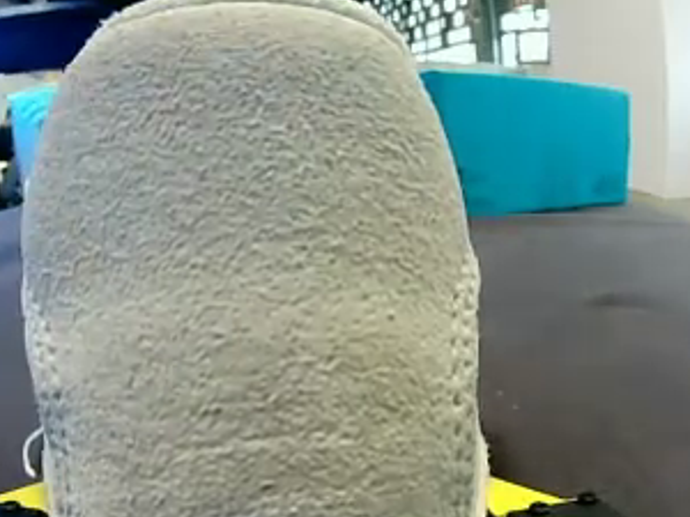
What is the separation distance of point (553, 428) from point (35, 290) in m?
0.17

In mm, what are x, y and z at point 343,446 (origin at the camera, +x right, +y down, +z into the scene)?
(0, 23, 56)

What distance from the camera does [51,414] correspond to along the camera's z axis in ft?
0.18

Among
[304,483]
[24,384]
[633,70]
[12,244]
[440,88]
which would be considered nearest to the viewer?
[304,483]

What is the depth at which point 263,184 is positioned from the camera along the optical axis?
5.8 centimetres

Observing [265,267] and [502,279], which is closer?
[265,267]

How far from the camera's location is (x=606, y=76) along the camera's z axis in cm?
446.0

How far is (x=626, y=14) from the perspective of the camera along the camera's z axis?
3953 mm

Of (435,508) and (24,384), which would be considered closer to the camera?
(435,508)

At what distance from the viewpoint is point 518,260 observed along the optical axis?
334 mm

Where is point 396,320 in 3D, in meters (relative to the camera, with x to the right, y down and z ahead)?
(0.007, 0.008, 0.061)

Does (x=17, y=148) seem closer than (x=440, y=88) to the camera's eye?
No

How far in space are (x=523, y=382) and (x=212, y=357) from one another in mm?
168

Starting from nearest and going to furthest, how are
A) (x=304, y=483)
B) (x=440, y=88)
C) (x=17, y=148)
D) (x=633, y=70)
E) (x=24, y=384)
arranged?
(x=304, y=483), (x=24, y=384), (x=440, y=88), (x=17, y=148), (x=633, y=70)

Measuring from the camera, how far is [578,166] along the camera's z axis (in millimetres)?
489

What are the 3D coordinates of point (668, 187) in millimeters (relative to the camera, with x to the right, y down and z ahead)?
(3317, -781, 4109)

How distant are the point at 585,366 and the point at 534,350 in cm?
2.7

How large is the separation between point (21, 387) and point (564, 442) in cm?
23.3

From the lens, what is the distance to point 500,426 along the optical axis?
6.40 inches

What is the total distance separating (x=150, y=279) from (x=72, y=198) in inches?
0.65

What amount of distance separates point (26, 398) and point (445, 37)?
22.441 feet

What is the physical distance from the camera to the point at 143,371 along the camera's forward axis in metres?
0.05

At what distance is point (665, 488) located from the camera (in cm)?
12.1
